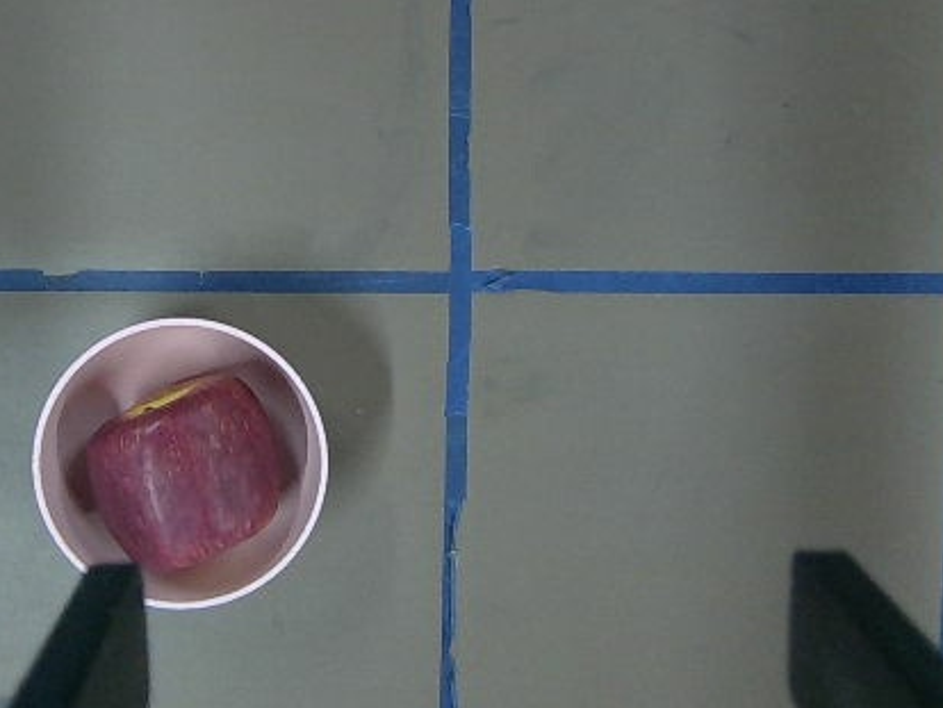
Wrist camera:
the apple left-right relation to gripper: left
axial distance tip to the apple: 0.266 m
